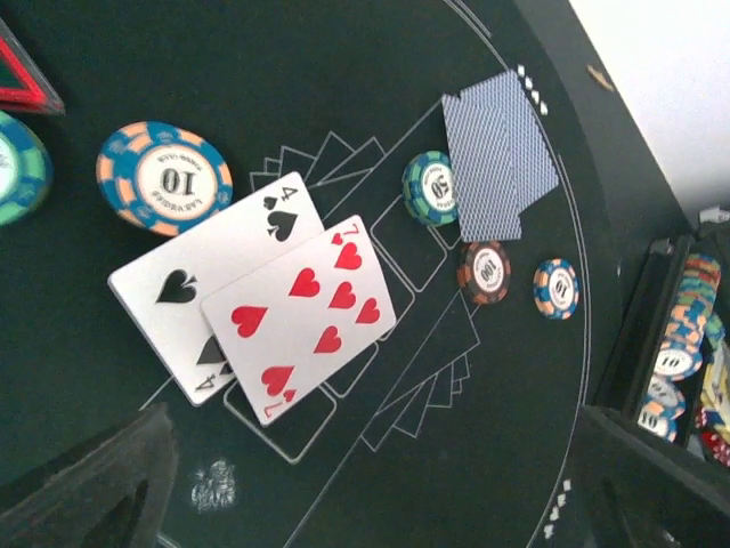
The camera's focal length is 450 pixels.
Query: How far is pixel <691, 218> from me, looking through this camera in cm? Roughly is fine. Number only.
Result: 45
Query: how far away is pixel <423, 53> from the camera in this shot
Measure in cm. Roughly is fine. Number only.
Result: 26
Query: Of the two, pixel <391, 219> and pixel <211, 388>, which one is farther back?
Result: pixel <391, 219>
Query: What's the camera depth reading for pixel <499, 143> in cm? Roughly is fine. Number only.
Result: 28
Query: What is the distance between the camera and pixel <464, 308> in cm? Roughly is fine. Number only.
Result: 26
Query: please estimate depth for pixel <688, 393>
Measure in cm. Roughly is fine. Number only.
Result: 37
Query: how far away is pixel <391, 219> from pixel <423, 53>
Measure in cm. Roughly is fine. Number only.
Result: 11
